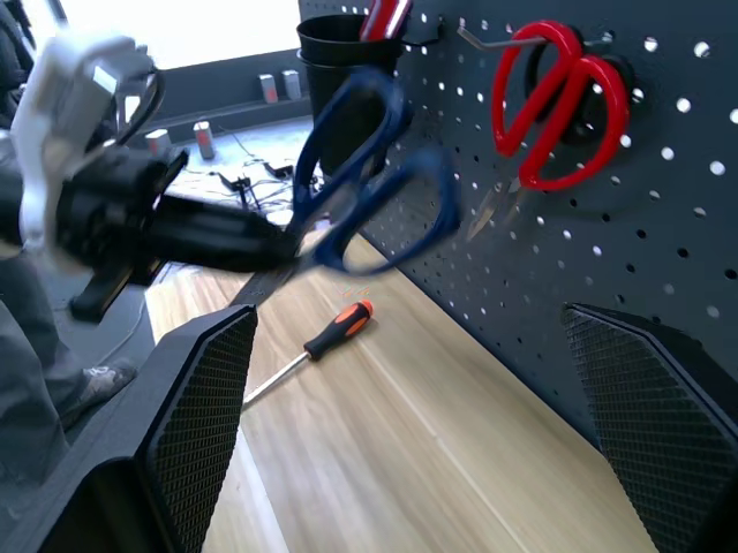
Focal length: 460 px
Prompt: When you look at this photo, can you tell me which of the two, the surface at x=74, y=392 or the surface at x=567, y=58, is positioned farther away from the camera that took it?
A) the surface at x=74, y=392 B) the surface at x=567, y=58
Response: A

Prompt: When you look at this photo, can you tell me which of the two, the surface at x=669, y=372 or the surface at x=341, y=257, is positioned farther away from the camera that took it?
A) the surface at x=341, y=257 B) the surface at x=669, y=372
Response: A

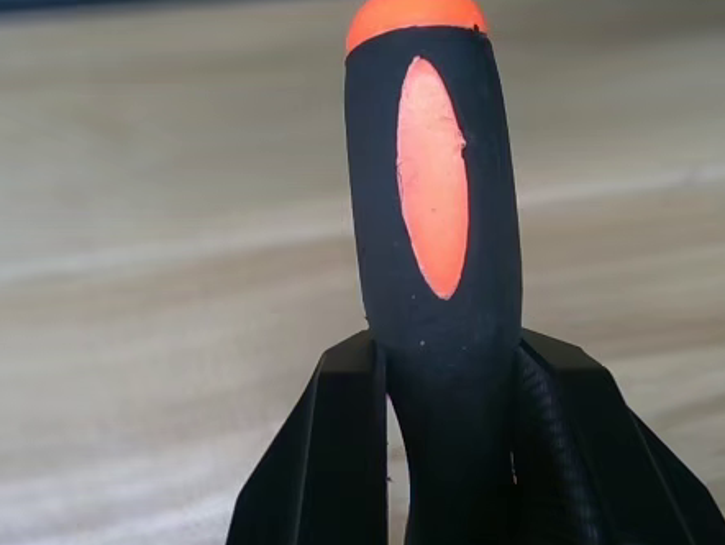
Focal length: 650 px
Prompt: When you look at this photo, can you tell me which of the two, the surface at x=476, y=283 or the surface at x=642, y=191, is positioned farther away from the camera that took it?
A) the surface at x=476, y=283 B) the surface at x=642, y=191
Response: B

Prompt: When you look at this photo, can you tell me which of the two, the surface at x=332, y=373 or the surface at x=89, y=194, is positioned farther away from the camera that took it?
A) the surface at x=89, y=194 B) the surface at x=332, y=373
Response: A

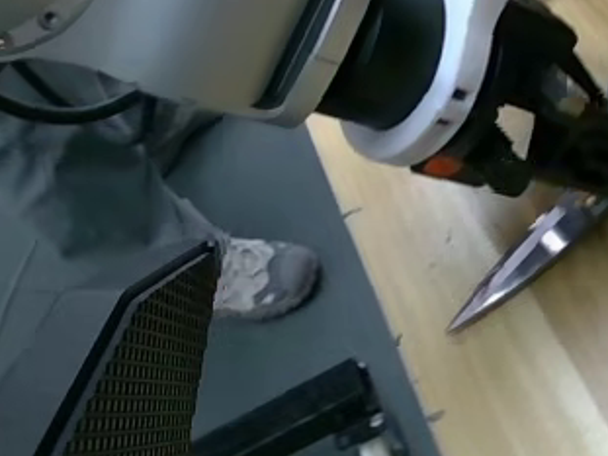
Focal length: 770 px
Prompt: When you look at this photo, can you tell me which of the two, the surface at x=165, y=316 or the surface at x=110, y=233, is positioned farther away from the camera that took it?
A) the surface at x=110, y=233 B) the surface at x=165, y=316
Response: A

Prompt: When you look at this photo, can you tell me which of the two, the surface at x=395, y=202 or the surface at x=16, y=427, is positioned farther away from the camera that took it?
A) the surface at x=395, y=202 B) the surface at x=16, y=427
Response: A

